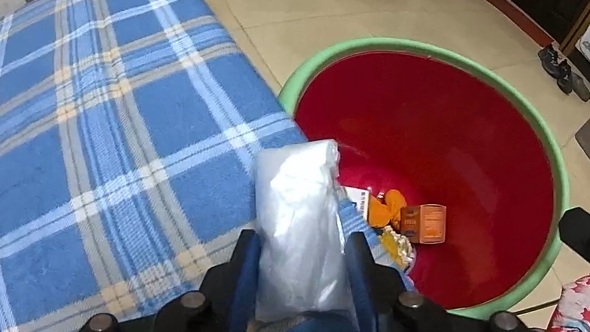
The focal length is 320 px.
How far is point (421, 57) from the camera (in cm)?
27.7
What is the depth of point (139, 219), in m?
0.13
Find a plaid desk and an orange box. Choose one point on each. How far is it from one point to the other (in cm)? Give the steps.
Plaid desk: pixel (52, 137), depth ≈ 13.7 cm
Orange box: pixel (425, 224), depth ≈ 37.6 cm
Gap in the image plane ≈ 30.7 cm
Depth gap = 37.6 - 13.7 = 23.9 cm
Total distance = √(gap in the image plane² + depth gap²) = √(30.7² + 23.9²) = 38.9 cm
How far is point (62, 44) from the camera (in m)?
0.18
